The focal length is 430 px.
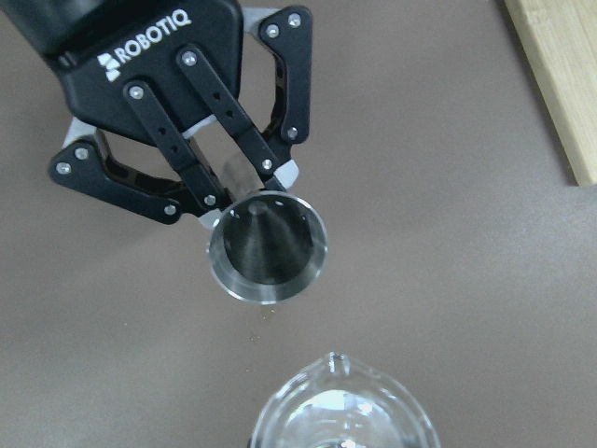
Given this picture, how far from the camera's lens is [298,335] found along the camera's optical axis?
359 mm

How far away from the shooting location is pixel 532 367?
0.363m

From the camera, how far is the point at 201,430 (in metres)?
0.359

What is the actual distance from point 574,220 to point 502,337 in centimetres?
11.5

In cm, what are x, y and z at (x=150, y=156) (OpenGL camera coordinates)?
(-12.2, 5.4, -35.3)

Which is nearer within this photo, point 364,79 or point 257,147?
point 257,147

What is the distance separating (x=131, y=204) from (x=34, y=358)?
247 millimetres

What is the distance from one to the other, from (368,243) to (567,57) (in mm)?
217

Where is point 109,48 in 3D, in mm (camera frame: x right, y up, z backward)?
(-73, 67, -164)

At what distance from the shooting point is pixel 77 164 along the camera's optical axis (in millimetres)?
182

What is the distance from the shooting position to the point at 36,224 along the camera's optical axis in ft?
1.161

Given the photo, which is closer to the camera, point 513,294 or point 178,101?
point 178,101

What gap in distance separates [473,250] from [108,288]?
304 mm

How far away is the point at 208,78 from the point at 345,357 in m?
0.263

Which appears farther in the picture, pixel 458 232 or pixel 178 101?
pixel 458 232

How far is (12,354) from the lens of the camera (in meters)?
0.355

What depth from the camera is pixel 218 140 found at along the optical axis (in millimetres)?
355

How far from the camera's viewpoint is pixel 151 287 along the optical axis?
14.02 inches

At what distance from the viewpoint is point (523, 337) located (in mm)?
362

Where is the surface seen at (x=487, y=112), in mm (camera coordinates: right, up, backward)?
(157, 92, -360)

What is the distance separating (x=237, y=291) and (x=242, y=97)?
21.4 cm
